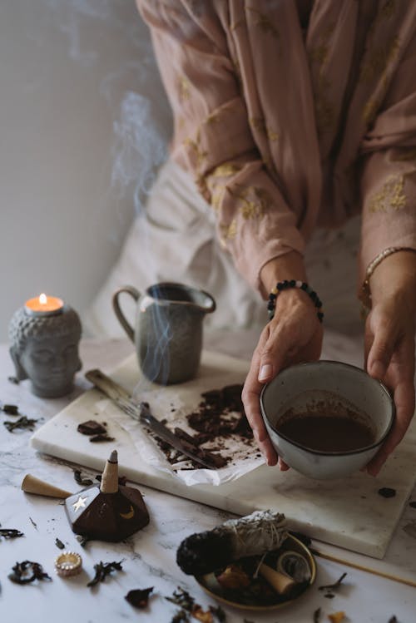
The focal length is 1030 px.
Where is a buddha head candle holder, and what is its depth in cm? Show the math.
Position in the image: (46, 345)
Endpoints: (41, 294), (52, 397)
Size in pixels = sqrt((52 - 41)**2 + (397 - 294)**2) = 104 px
True size ~ 11.9 cm
Distance from the camera = focal length * true size / size in pixels = 1030 * 11.9 / 104 = 117.9 cm
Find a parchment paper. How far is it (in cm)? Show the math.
Position in the image: (175, 417)
Endpoints: (106, 398), (262, 463)
Size in pixels = sqrt((262 - 106)**2 + (463 - 398)**2) = 169 px
True size ~ 18.9 cm
Distance from the camera = focal length * true size / size in pixels = 1030 * 18.9 / 169 = 115.2 cm
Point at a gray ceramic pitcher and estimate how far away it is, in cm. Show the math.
Position in the image: (166, 329)
Endpoints: (160, 283), (173, 383)
Size in pixels = sqrt((173 - 160)**2 + (383 - 283)**2) = 101 px
True size ~ 12.0 cm
Distance from the camera = focal length * true size / size in pixels = 1030 * 12.0 / 101 = 122.4 cm
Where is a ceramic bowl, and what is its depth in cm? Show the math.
Position in the image: (330, 392)
Endpoints: (260, 407), (392, 420)
Size in pixels = sqrt((392 - 260)**2 + (420 - 407)**2) = 133 px
True size ~ 13.4 cm
Distance from the camera = focal length * true size / size in pixels = 1030 * 13.4 / 133 = 103.8 cm
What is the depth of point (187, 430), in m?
1.146
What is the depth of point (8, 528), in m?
0.997
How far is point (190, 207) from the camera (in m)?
1.572
